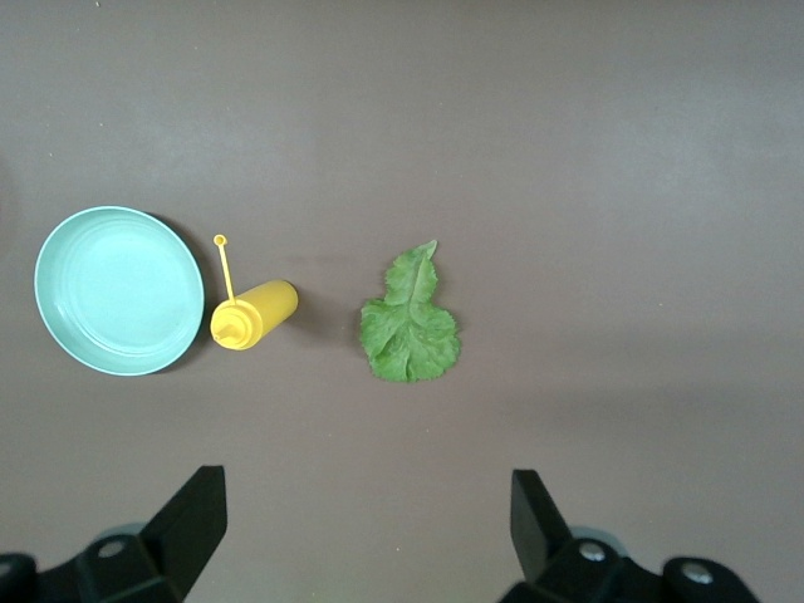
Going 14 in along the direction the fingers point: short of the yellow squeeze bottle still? nope
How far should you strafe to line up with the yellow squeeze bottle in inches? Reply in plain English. 5.1 in left to line up with the yellow squeeze bottle.
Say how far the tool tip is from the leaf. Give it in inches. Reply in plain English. It's 16.2 in.
